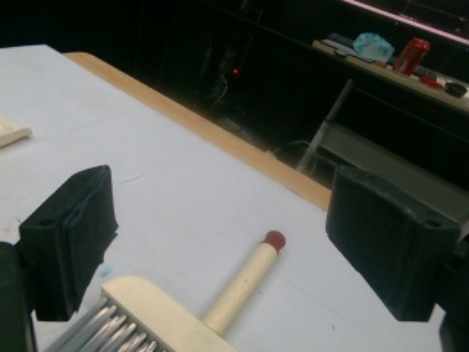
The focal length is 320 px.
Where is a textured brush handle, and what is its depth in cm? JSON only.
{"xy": [219, 319], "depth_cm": 24.7}
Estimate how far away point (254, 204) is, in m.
0.398
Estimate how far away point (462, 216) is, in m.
1.396
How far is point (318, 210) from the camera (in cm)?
42.5
